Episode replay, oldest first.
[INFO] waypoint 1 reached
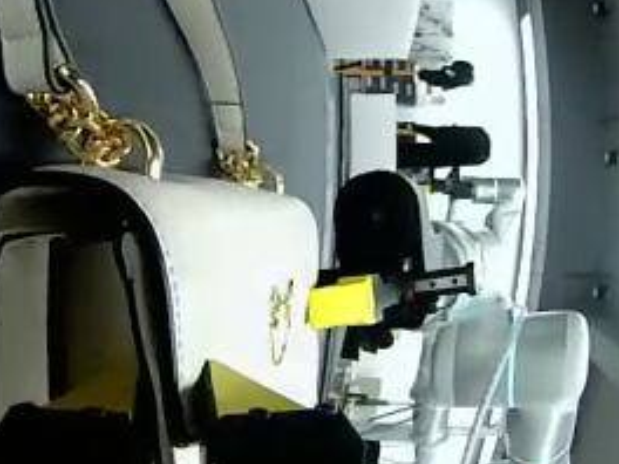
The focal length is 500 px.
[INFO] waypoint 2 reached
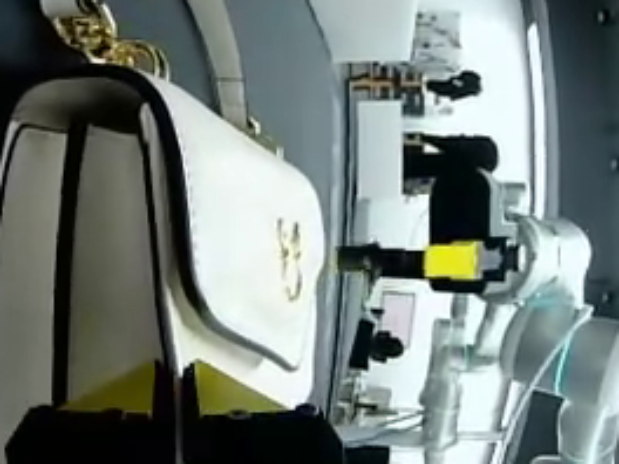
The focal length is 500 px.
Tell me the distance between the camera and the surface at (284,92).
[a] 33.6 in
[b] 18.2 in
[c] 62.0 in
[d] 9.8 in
b

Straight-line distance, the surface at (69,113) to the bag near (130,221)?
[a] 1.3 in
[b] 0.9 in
a

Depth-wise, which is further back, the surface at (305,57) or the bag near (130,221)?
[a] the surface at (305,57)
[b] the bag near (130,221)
a

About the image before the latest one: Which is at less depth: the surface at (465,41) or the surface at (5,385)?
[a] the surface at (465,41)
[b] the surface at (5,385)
b

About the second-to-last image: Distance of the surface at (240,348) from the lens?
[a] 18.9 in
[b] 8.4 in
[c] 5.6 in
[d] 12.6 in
c

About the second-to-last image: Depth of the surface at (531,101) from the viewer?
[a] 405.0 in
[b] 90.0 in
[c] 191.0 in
c

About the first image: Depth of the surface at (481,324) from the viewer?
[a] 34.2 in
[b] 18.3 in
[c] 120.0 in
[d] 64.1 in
b

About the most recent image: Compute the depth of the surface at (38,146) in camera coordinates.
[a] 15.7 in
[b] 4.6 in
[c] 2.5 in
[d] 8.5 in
b

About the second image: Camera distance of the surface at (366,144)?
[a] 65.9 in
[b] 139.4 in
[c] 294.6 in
a

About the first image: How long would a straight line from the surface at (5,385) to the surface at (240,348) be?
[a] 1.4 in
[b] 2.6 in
b

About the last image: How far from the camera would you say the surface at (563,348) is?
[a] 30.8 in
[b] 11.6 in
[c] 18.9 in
c

